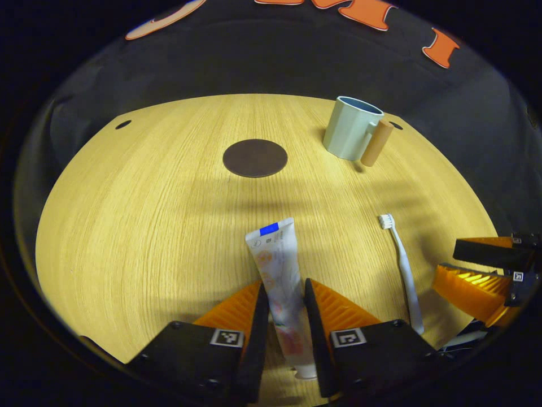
point (201, 226) depth from viewpoint: 18.0 centimeters
camera-to-point (320, 125) distance: 34.9 centimeters
nearer the camera, point (302, 266) or point (408, 131): Point (302, 266)
Euclidean point (292, 172)–point (164, 225): 18.0 centimeters
closer to camera (point (164, 225) vs point (292, 172)): Point (164, 225)
measured depth of point (263, 147): 27.4 centimeters
